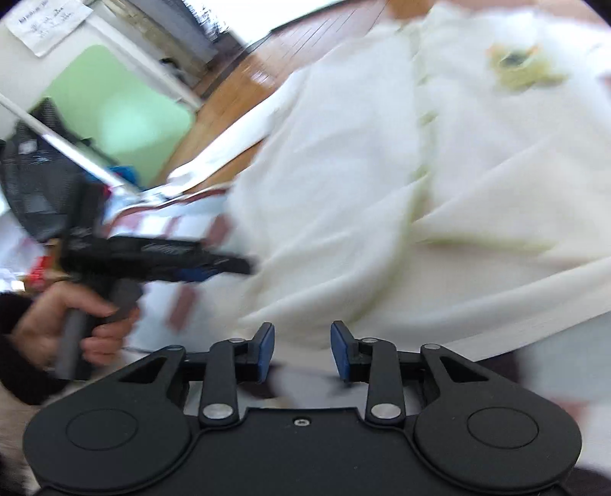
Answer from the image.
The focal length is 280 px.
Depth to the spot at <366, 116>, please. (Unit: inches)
~12.9 inches

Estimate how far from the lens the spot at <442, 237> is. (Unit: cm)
~20.1 centimeters

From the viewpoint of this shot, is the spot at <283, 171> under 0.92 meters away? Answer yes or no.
Yes

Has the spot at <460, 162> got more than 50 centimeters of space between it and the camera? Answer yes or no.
No

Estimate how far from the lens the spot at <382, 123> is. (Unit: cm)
~30.3 centimeters

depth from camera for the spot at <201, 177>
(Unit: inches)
~22.3 inches

